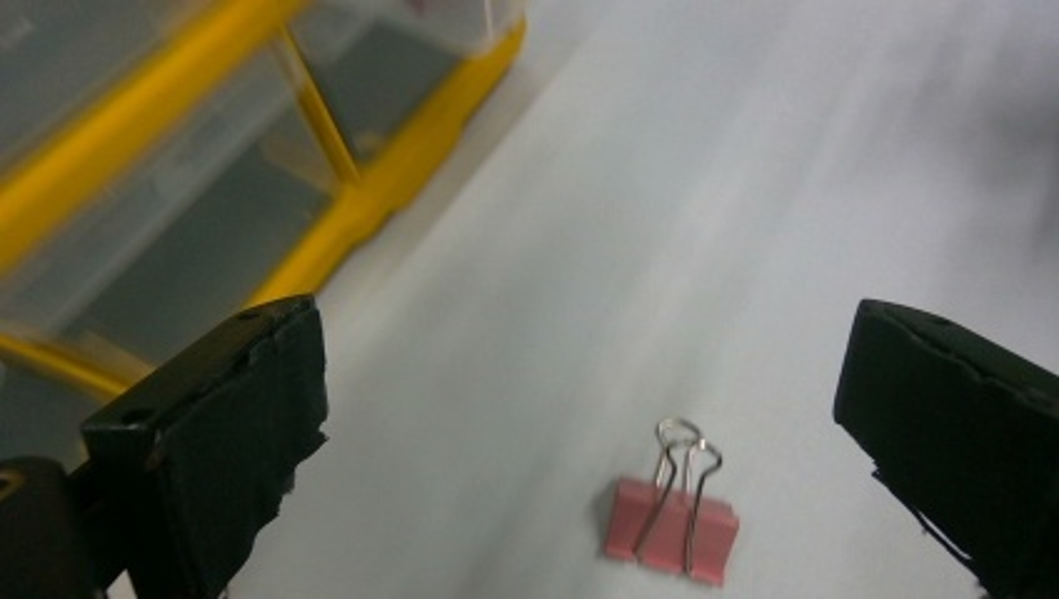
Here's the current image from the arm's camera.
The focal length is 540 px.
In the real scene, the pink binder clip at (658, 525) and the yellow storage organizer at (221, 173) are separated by 7.6 inches, point to point.
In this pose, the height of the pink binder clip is 0.9 inches.
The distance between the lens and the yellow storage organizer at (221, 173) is 7.3 inches.
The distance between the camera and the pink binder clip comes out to 7.3 inches.
